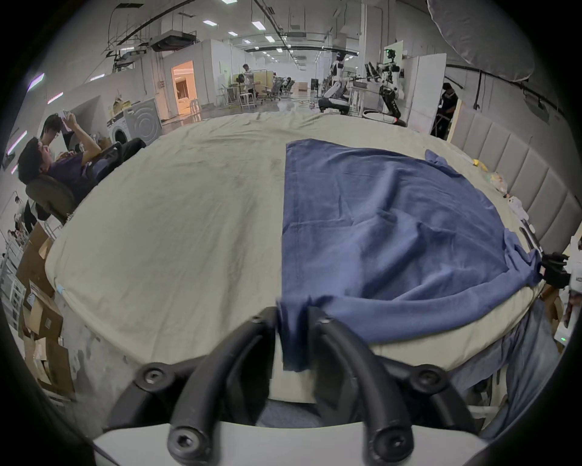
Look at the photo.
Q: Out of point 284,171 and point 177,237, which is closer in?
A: Point 177,237
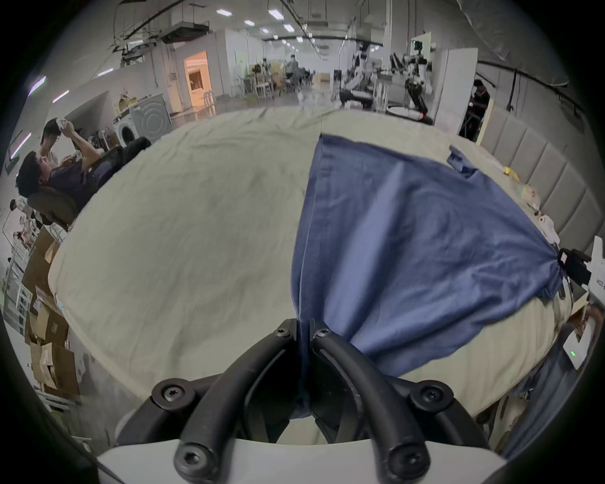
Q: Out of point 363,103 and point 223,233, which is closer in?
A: Point 223,233
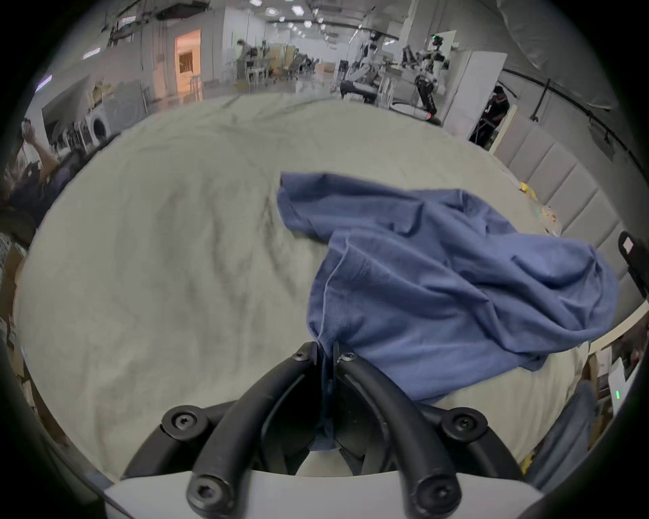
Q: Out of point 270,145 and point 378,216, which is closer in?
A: Point 378,216
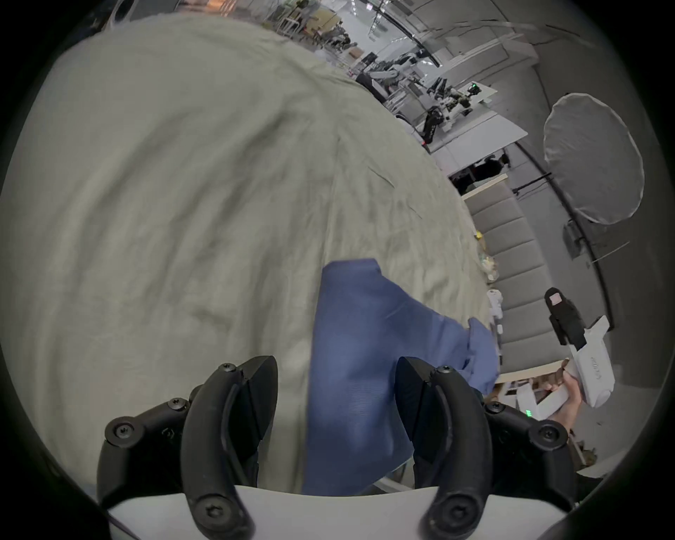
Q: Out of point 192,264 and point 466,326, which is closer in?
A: Point 192,264
